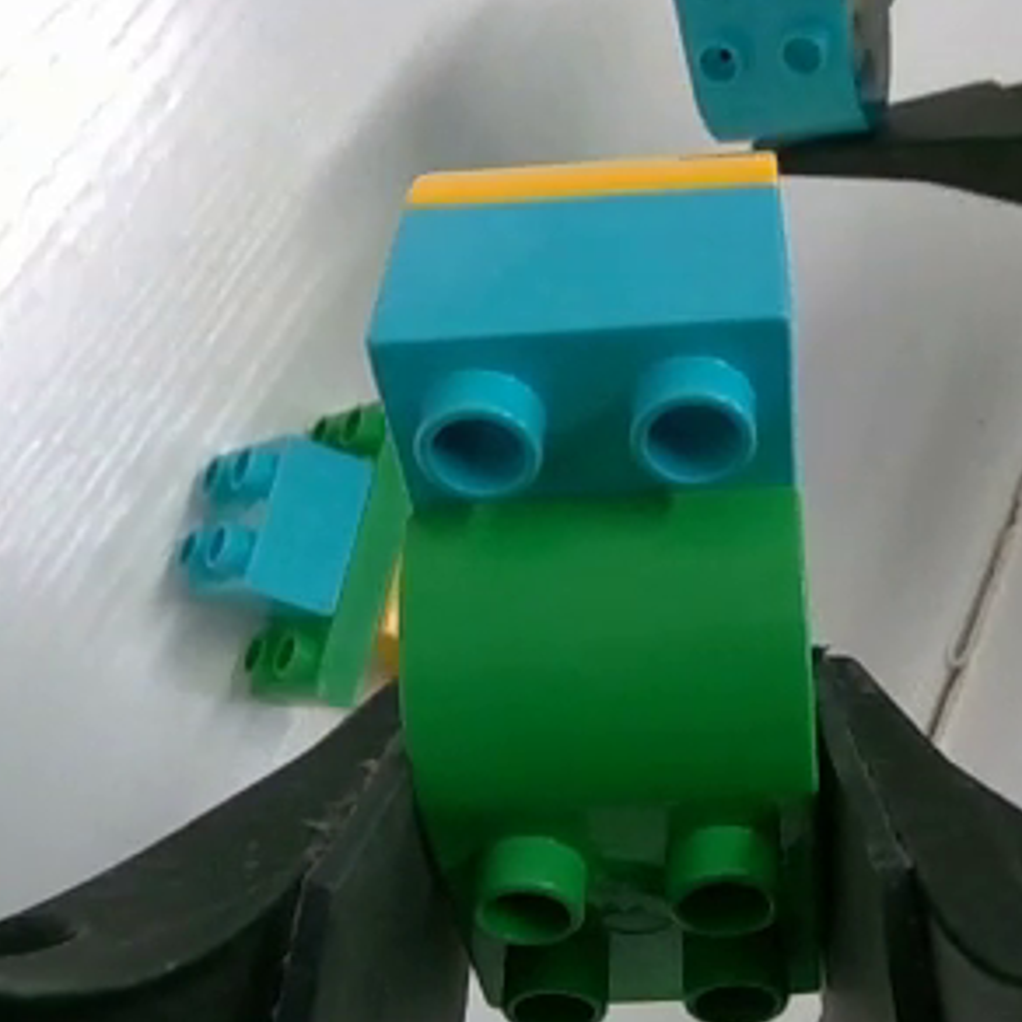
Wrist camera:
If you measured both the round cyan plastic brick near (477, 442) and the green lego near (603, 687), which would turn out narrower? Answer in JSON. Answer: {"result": "round cyan plastic brick"}
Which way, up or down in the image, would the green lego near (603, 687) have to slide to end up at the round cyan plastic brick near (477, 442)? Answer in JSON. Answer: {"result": "up"}
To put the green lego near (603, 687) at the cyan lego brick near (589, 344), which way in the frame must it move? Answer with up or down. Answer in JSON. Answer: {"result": "up"}
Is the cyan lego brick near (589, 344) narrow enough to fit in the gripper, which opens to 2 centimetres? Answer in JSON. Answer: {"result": false}
